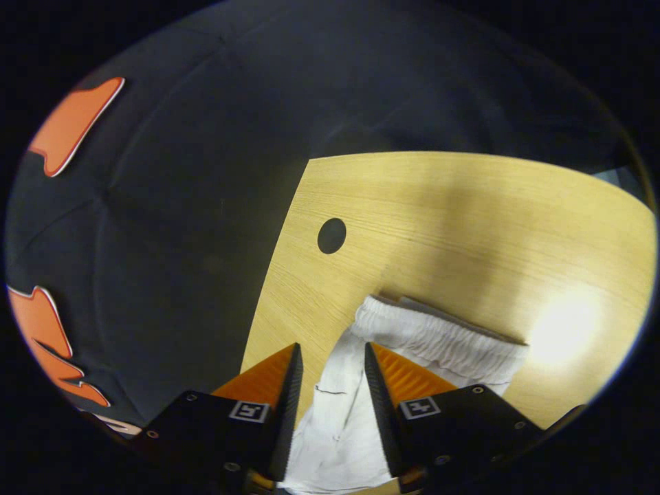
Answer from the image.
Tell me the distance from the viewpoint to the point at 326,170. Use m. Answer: 0.369 m
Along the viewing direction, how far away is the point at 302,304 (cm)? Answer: 31.4 cm
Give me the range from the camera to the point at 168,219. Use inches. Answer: 10.2 in
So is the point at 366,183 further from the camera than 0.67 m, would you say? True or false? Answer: false
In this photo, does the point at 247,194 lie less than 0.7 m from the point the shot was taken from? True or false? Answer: true
